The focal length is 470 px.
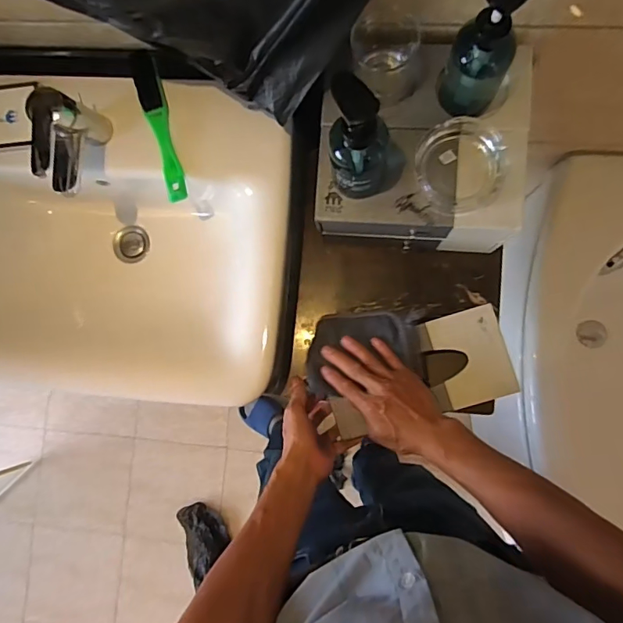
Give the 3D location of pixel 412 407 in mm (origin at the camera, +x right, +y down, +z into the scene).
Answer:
(121, 115, 561)

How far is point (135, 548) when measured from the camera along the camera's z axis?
1.406 meters

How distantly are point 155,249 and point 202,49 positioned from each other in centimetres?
33.6

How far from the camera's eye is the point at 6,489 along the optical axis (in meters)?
1.508

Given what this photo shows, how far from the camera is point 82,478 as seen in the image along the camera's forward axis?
4.755ft

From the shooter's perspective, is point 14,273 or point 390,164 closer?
point 390,164

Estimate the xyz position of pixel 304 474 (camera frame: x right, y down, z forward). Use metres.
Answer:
(-0.008, 0.188, 0.538)

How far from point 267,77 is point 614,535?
0.584 meters

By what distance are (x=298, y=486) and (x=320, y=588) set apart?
0.453 feet

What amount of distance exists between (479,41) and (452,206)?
0.580 feet

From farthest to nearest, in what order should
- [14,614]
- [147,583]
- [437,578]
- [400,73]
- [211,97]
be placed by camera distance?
[14,614] > [147,583] > [211,97] > [400,73] > [437,578]

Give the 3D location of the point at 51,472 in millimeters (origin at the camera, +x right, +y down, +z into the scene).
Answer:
(-821, 510, 1483)

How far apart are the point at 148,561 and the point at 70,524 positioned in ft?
0.943

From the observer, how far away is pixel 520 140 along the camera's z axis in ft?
1.832

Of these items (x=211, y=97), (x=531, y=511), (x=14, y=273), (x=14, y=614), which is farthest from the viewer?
(x=14, y=614)

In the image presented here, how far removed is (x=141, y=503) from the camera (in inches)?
56.75

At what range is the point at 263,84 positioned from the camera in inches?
22.76

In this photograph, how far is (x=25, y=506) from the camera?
1554 mm

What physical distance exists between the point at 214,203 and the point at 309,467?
418 mm

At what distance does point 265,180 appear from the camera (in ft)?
2.102

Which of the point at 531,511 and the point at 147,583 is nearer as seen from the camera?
the point at 531,511

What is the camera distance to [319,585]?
15.51 inches

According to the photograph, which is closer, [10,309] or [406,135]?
[406,135]
